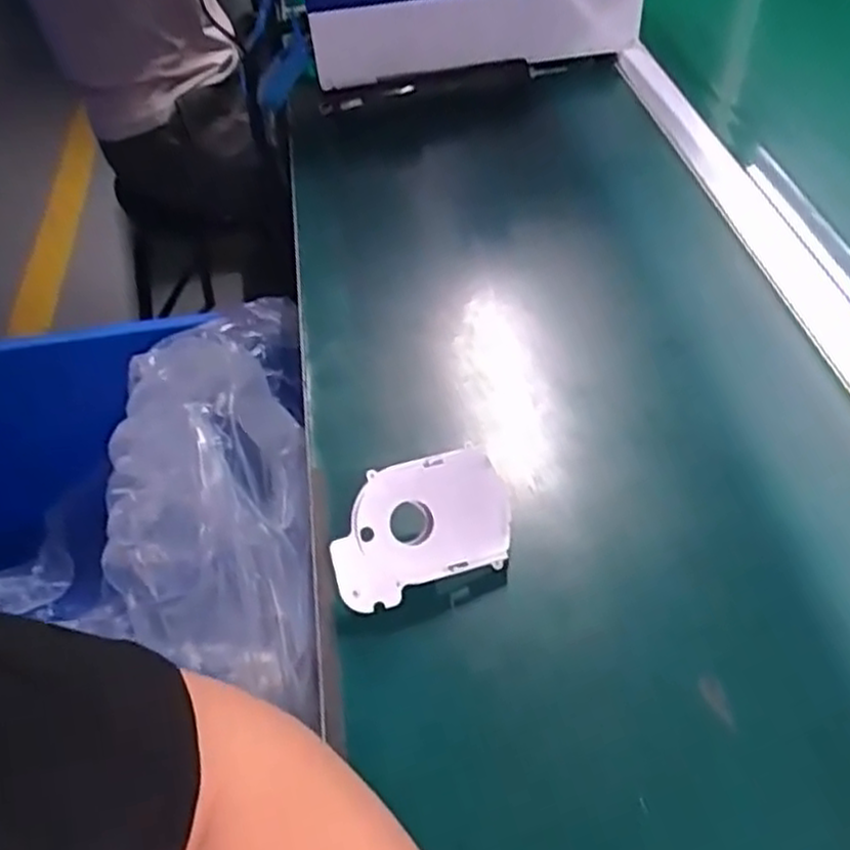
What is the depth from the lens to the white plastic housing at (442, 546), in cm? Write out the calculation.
Edge pixels: (329, 551), (510, 505)
True size parallel to the image plane ≈ 10.2 cm
Apparent size = √((510 - 329)² + (551 - 505)²) = 187 px
Focal length ≈ 780 px
Depth = focal length × true size / apparent size = 780 × 10.2 / 187 = 42.5 cm
